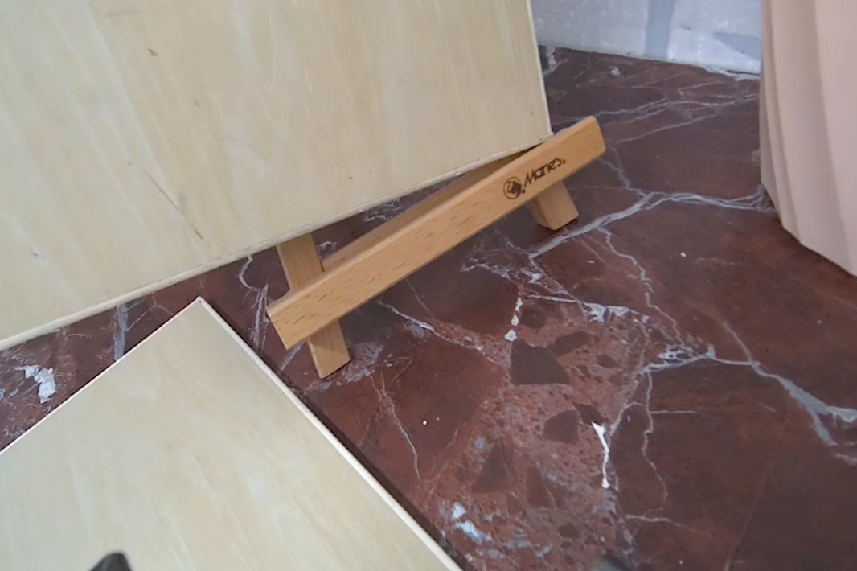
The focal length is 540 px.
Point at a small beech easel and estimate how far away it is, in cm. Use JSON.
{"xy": [436, 234], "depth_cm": 26.9}
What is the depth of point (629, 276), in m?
0.28
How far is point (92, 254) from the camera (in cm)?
21.0
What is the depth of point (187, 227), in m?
0.22
